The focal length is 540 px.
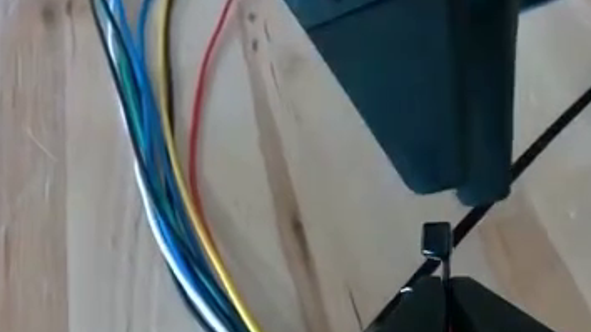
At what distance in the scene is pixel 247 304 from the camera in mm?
198

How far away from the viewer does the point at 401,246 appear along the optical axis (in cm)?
20.4

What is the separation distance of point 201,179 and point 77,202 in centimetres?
4.9

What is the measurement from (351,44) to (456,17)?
0.065ft

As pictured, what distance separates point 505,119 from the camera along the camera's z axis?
119 millimetres

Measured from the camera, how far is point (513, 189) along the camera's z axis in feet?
0.697

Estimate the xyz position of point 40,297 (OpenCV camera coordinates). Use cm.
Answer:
(-9.0, 4.8, 21.0)

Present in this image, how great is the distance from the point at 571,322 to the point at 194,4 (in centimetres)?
24.1

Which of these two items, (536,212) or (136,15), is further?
(136,15)

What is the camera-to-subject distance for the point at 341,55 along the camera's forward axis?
0.337 ft

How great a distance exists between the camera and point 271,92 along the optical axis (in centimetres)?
26.0

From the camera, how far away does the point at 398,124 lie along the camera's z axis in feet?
0.327

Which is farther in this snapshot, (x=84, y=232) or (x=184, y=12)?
(x=184, y=12)

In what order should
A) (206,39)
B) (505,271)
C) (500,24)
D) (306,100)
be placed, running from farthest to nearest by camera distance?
(206,39)
(306,100)
(505,271)
(500,24)

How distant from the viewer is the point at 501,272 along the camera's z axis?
0.627 ft

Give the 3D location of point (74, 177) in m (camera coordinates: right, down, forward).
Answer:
(-0.089, 0.005, 0.242)

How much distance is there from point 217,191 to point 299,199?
0.034m

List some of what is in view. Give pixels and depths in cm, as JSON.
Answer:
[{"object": "ziptie", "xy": [563, 117], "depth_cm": 23.2}]
